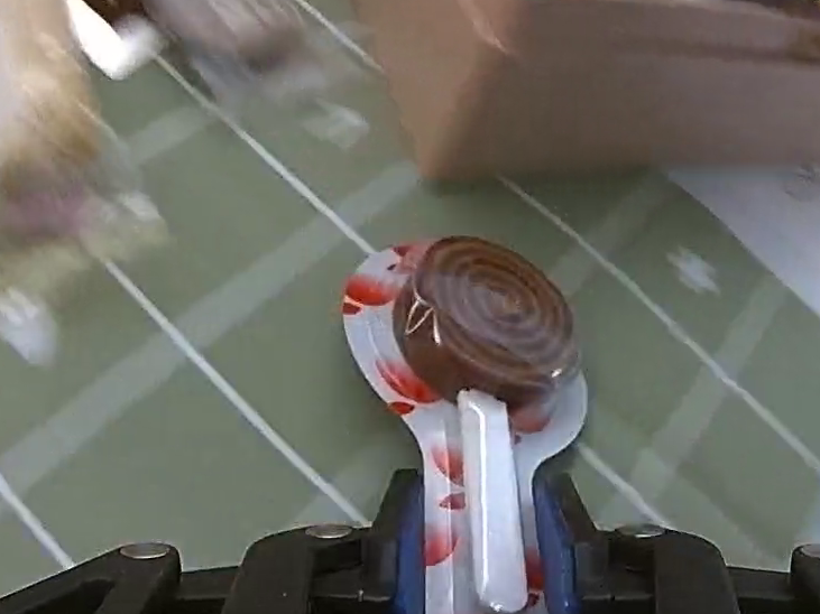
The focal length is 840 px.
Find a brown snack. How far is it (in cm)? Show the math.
Location: (480, 318)
Edge pixels: (408, 282), (566, 376)
Span in pixels = sqrt((566 - 408)^2 + (376 - 282)^2) = 184 px
Real span ≈ 3.5 cm
Depth = focal length * real span / span in pixels = 840 * 3.5 / 184 = 16.0 cm
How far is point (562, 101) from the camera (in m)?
0.213
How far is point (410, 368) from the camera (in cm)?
15.6
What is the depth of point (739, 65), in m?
0.226
